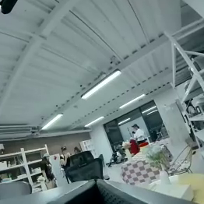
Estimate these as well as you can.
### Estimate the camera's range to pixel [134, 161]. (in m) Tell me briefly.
That's 1.61 metres.

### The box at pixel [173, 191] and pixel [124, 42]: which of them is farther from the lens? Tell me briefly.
Pixel [124, 42] is the more distant one.

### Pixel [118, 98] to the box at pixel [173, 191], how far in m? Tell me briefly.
Close to 4.66 metres.

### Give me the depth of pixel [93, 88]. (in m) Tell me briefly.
It's about 2.91 metres away.

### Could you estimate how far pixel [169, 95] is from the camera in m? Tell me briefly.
Around 5.00 metres.

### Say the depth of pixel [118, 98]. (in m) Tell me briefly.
That's 5.06 metres.

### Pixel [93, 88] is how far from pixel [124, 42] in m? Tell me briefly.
Looks like 1.25 metres.

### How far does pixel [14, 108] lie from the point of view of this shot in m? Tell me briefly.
Roughly 2.91 metres from the viewpoint.

